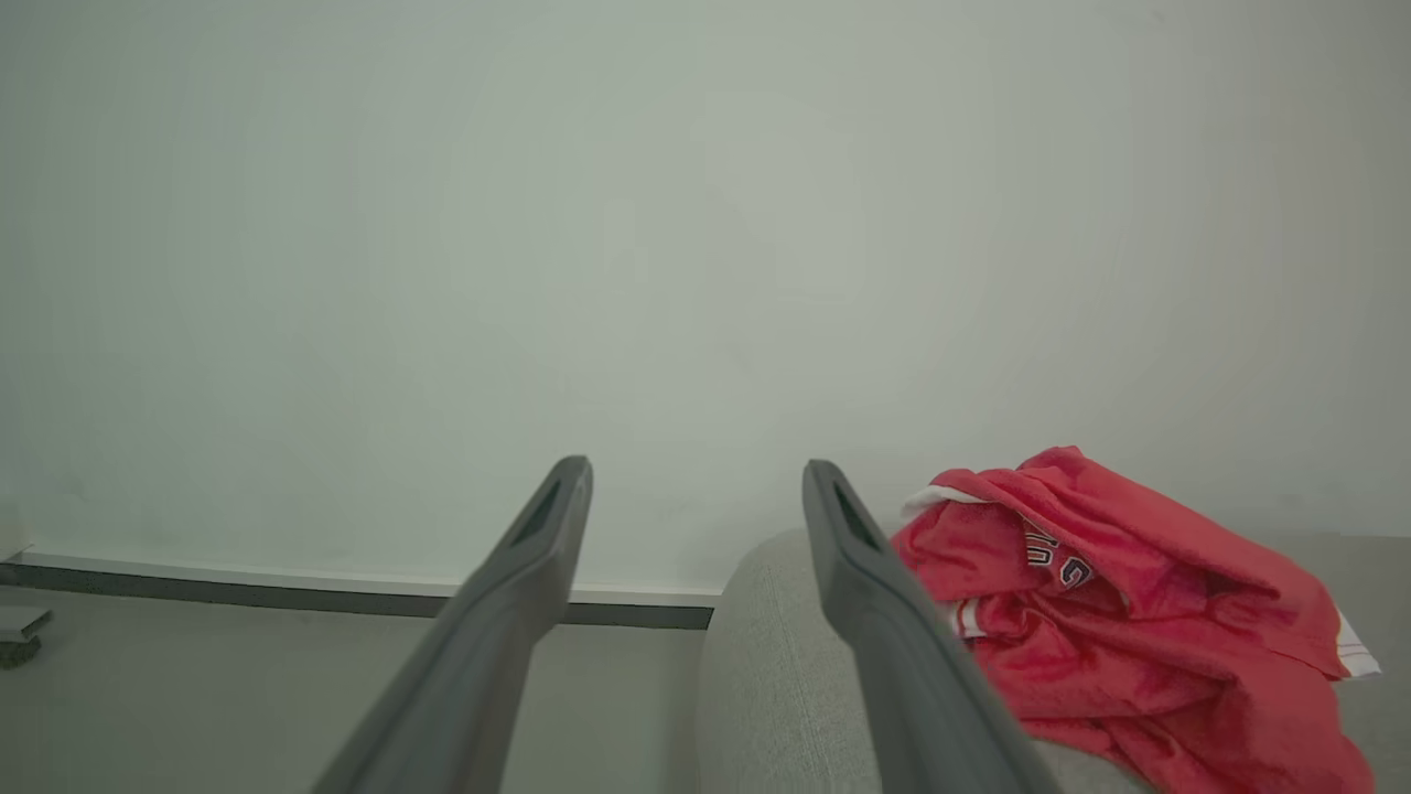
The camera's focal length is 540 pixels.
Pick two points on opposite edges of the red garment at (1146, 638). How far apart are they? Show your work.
Physical span ≈ 12.7 cm
Edge pixels: (1087, 751), (1208, 520)
Apparent span = √((1208 - 1087)² + (751 - 520)²) = 261 px
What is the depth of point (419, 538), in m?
0.736
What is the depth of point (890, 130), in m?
0.569
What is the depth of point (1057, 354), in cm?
67.0
